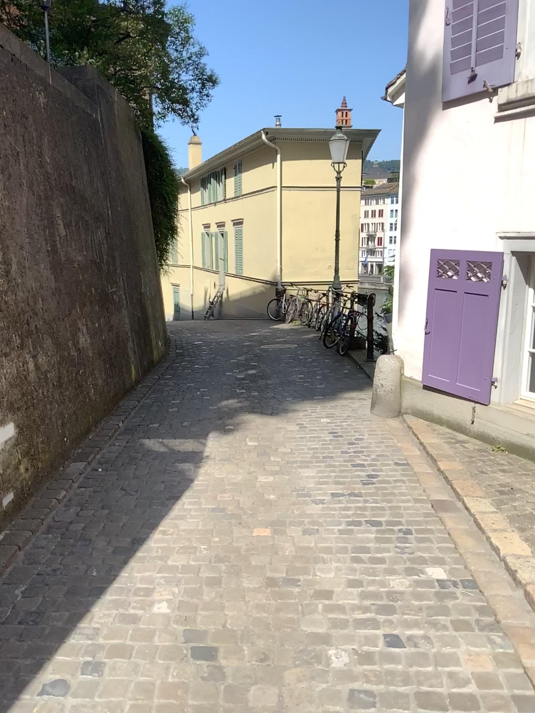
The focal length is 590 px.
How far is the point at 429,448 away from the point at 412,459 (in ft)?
0.89

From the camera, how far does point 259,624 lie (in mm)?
2338

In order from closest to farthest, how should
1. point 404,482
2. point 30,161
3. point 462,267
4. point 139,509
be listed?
point 139,509, point 404,482, point 30,161, point 462,267

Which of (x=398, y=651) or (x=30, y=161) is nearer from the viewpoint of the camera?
(x=398, y=651)

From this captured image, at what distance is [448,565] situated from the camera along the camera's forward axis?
9.15 ft

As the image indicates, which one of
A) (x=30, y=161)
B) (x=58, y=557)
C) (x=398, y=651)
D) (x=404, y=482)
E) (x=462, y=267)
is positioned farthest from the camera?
(x=462, y=267)

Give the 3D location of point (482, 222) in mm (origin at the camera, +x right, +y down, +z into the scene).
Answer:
(1575, -972, 4379)

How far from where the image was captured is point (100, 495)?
12.1 feet

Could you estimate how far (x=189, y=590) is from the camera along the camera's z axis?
2584 millimetres

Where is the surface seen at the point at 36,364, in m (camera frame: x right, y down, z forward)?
(-1.49, 0.07, 3.81)

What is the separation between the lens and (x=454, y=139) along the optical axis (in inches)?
183

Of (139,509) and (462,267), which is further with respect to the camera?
(462,267)

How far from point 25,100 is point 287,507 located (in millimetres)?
3477

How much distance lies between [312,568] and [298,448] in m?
1.89

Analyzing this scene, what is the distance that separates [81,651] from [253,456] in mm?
2375

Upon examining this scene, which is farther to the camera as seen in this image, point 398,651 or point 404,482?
point 404,482

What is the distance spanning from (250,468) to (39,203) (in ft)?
8.07

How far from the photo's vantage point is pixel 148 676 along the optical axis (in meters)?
2.02

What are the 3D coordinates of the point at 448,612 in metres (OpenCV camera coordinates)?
(0.74, 1.06, 2.43)

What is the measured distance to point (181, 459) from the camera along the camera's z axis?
436cm

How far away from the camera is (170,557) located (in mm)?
2893

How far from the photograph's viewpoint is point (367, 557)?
113 inches

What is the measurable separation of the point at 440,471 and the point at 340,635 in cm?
198
